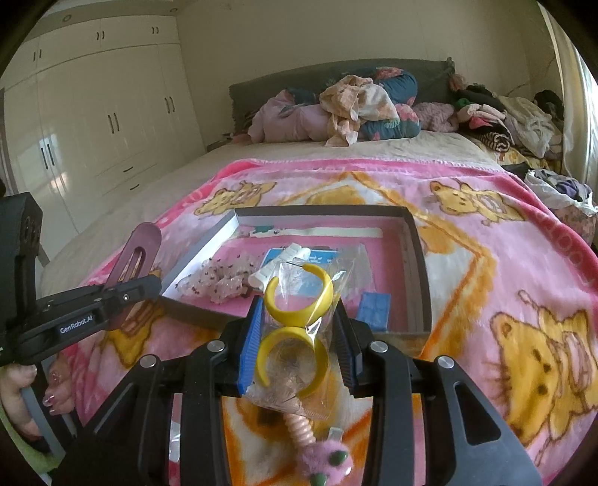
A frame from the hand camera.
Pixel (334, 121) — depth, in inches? 40.3 inches
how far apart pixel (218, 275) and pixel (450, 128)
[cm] 165.0 centimeters
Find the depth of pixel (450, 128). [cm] 113.7 centimeters
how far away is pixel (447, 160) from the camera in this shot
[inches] 25.2 inches
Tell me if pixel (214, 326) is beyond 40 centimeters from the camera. no
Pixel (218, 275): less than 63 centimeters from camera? yes
